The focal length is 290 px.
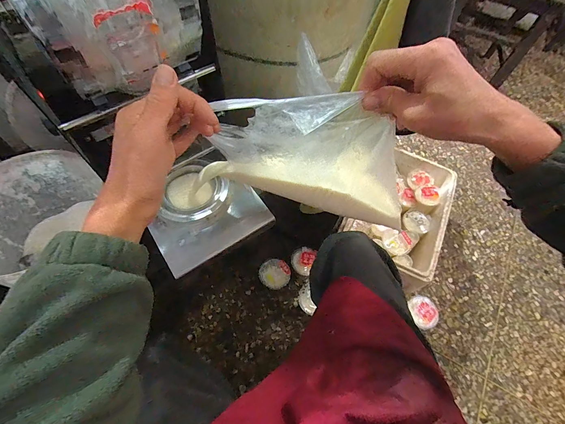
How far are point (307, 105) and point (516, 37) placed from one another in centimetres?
174.5

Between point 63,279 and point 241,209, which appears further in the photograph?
point 241,209

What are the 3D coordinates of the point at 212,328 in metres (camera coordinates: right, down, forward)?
(-0.215, 0.356, 0.879)

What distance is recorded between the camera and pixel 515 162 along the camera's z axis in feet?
0.919

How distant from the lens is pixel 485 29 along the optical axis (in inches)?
60.01

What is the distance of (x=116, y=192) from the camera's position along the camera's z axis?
0.237m

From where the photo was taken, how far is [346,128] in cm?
34.1

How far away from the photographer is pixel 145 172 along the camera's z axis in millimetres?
237

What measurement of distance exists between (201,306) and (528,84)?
202.4 centimetres

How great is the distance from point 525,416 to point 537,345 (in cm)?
22.0

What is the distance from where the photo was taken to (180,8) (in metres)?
0.254

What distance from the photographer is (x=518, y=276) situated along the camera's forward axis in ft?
3.375

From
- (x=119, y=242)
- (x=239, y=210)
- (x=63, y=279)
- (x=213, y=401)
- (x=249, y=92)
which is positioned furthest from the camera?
(x=249, y=92)

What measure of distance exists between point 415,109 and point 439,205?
0.787m

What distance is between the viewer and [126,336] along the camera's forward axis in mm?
221

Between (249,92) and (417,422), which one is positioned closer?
(417,422)

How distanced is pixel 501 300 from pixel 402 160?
1.924 ft

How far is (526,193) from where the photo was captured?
0.294 meters

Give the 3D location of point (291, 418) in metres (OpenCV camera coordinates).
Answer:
(0.013, 0.308, 0.428)

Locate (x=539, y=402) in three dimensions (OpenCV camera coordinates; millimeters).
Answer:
(759, 563, 847)

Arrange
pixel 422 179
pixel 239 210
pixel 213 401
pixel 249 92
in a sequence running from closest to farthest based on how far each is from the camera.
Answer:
pixel 213 401 < pixel 239 210 < pixel 249 92 < pixel 422 179

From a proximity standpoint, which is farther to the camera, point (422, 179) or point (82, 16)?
point (422, 179)

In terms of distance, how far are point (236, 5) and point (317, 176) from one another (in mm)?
360
